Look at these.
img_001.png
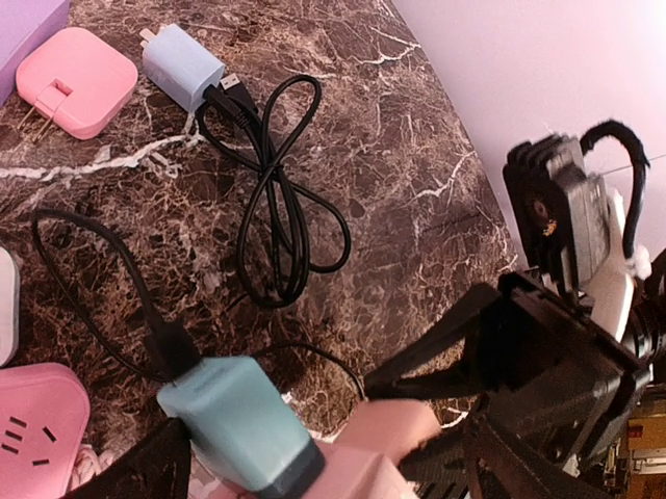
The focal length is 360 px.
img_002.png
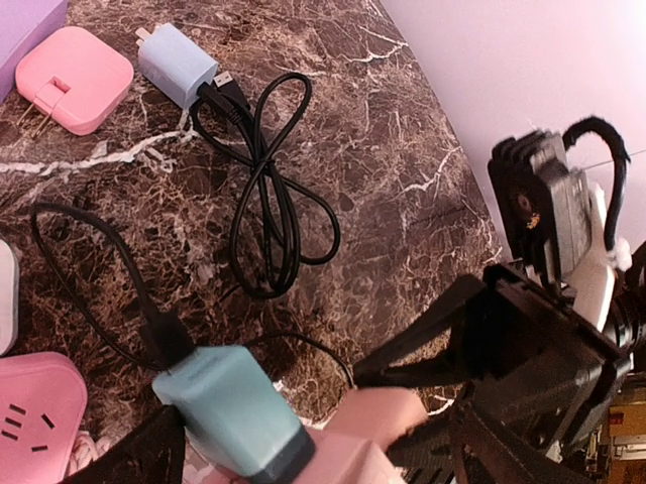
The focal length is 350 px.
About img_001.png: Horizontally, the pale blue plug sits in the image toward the left.
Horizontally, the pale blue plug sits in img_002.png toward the left.
